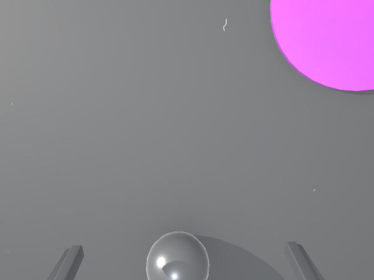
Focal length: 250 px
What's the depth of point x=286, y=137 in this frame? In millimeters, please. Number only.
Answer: 155
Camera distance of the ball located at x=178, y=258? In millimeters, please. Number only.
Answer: 142
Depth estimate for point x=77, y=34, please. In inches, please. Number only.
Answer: 6.5
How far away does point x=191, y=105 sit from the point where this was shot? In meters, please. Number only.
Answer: 0.161
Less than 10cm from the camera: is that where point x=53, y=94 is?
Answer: Nope.
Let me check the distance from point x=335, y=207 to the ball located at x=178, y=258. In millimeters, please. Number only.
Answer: 104
